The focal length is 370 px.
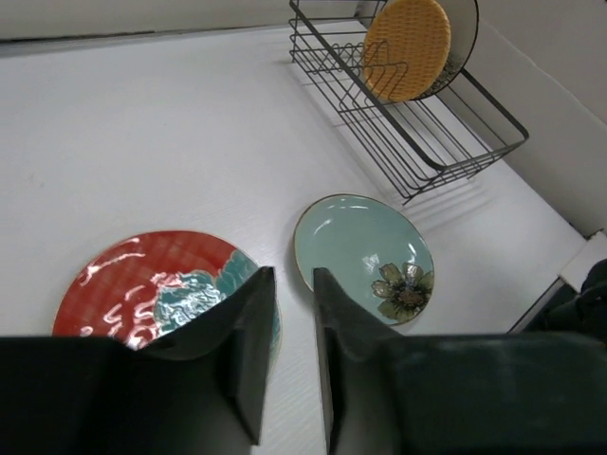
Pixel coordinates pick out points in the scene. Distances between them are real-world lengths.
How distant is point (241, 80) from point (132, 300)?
427 millimetres

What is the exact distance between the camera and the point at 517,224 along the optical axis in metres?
0.650

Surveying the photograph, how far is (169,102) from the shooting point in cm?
55.7

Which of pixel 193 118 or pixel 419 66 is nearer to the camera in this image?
pixel 193 118

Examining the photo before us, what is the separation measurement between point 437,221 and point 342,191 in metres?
0.164

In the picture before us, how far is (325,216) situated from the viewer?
512 millimetres

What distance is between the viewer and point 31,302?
0.357 metres

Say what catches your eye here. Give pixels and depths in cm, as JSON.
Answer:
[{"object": "orange plate", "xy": [408, 48], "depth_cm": 65.6}]

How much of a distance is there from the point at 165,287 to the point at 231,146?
9.55 inches

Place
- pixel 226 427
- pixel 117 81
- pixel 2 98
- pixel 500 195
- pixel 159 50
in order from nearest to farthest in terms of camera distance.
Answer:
pixel 226 427 < pixel 2 98 < pixel 117 81 < pixel 159 50 < pixel 500 195

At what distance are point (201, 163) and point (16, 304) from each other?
0.265 m

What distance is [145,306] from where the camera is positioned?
0.379 m

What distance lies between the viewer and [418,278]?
0.500 m

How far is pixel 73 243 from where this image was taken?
401 mm

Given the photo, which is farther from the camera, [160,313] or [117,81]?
[117,81]

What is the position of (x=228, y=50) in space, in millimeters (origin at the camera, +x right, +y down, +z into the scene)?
(-143, -332, 672)

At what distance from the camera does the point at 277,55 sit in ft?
2.326

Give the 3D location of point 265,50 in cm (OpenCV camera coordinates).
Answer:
(-7.9, -34.9, 70.7)
